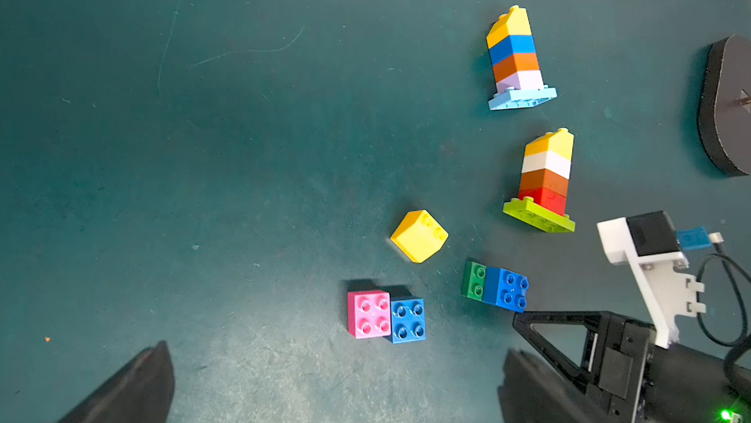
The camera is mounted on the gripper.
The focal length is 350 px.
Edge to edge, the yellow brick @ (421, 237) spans 3.8cm.
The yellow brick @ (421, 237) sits 30.0cm from the camera.
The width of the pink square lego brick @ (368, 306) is 3.5cm.
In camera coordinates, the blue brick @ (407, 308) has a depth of 29.7cm.
